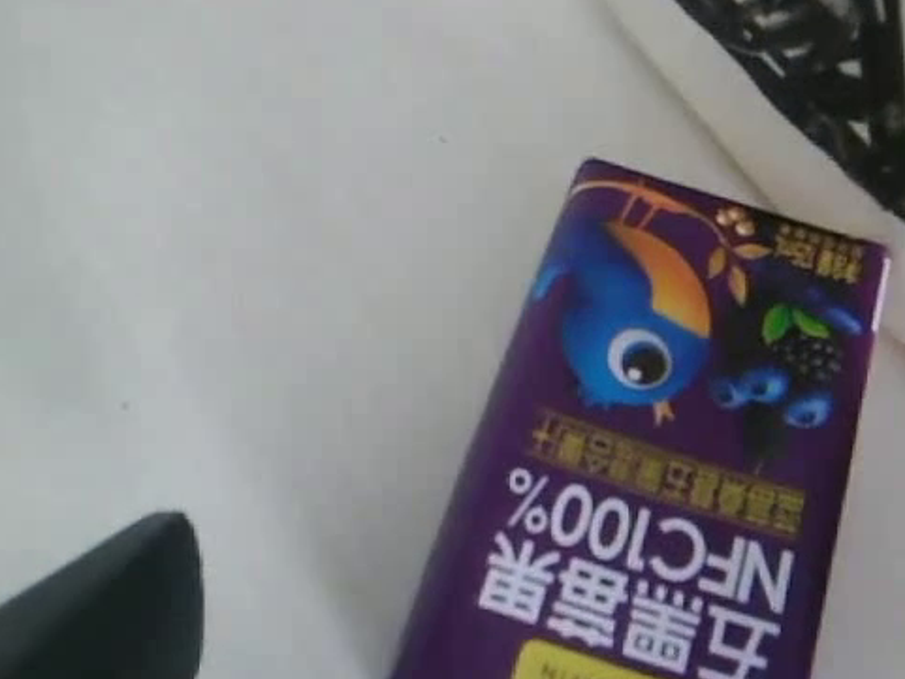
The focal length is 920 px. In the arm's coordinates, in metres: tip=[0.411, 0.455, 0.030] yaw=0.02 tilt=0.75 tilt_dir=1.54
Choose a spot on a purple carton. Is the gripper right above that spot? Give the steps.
Purple carton: pixel (650, 501)
Where the gripper would land: (584, 574)
Gap right in the picture ≈ 0.007 m
Gap up in the picture ≈ 0.009 m
Picture right, in the arm's axes = (cos(yaw), sin(yaw)) = (cos(0.02), sin(0.02)) = (1.000, 0.020)
Picture up, in the arm's axes = (-sin(yaw), cos(yaw)) = (-0.020, 1.000)
Move = gap right * picture right + gap up * picture up = 0.007 * (1.000, 0.020) + 0.009 * (-0.020, 1.000) = (0.007, 0.009) m
Goal = tip + move = (0.411, 0.455) + (0.007, 0.009) = (0.418, 0.464) m
Length of the move = sqrt(0.007^2 + 0.009^2) = 0.011 m
Lined up (within 0.02 m)? 0.011 < 0.02, so yes
